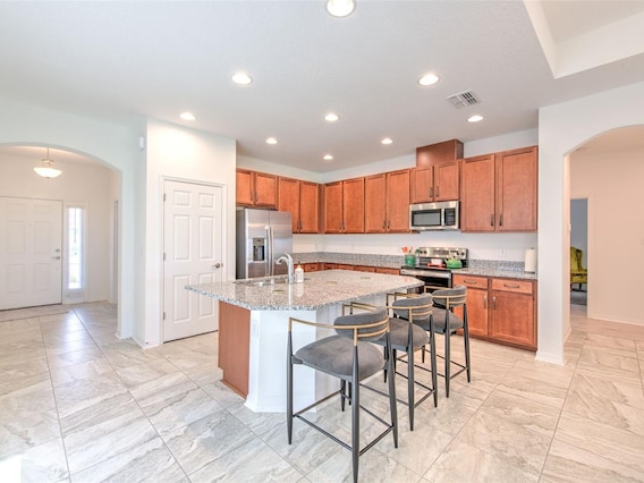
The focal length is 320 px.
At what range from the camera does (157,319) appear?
390 centimetres

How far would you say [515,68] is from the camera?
271 cm

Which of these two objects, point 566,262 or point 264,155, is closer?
point 566,262

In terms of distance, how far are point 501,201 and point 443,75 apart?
1995 mm

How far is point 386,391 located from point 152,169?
3603mm

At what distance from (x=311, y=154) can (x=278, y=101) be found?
2109mm

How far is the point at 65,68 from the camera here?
271 cm

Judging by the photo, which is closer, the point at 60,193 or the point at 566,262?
the point at 566,262

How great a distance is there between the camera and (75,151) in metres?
3.87

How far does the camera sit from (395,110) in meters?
3.56

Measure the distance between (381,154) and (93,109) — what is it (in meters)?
4.10

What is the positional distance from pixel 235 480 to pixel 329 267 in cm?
483

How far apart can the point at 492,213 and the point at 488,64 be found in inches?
81.2

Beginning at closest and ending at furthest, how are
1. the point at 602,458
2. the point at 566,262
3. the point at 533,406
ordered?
1. the point at 602,458
2. the point at 533,406
3. the point at 566,262

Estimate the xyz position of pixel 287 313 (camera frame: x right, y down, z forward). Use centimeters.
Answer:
(-27, 55, 242)

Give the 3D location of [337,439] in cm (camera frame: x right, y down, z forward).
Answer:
(9, 123, 196)

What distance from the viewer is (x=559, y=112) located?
3.40 meters

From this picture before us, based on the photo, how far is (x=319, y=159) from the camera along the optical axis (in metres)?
5.70

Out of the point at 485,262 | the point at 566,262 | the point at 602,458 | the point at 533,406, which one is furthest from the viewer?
the point at 485,262

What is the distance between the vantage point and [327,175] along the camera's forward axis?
6881mm

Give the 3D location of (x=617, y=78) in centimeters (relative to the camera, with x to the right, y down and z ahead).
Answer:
(266, -146, 287)

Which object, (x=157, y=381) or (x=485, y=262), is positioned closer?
(x=157, y=381)

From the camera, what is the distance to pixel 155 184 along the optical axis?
389 cm
